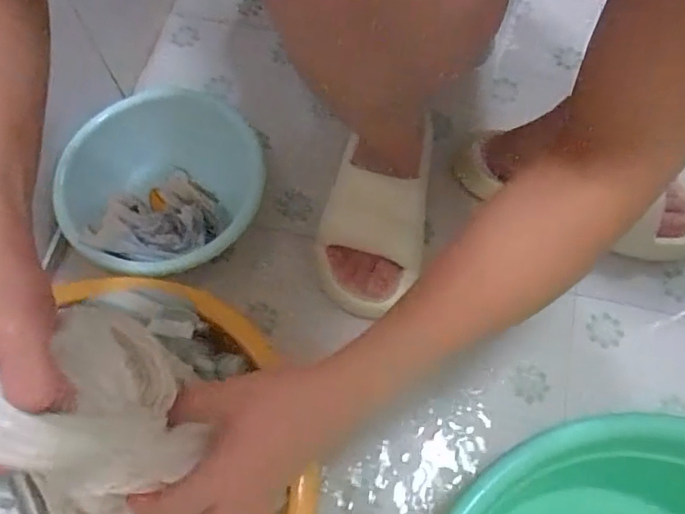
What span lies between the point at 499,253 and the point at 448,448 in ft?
1.072

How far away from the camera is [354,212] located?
24.93 inches

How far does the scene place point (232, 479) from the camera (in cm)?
33.5

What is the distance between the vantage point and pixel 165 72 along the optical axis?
2.695ft

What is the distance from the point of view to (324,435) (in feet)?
1.124

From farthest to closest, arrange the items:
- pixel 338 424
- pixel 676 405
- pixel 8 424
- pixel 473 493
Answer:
pixel 676 405
pixel 473 493
pixel 338 424
pixel 8 424

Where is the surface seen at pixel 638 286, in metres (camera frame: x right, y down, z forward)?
(0.329, 0.033, 0.649)

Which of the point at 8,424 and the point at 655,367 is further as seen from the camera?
the point at 655,367

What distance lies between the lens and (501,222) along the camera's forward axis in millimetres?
340

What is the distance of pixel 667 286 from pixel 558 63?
0.313m

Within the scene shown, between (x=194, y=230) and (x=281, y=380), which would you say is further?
(x=194, y=230)

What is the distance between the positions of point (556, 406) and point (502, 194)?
338 millimetres

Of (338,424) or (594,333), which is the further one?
(594,333)

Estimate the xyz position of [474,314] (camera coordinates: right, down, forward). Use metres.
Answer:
(0.076, 0.033, 0.335)

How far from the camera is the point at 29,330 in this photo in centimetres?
25.2

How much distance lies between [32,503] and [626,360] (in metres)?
0.569

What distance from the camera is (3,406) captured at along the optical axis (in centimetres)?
24.6

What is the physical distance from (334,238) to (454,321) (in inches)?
12.31

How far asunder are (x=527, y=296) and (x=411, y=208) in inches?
12.49

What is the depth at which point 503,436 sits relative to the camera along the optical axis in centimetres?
59.6

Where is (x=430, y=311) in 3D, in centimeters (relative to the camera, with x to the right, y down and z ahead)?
(5.2, 3.2, 34.4)

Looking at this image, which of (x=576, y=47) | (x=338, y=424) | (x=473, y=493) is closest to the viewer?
(x=338, y=424)

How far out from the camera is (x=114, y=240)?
0.613 m
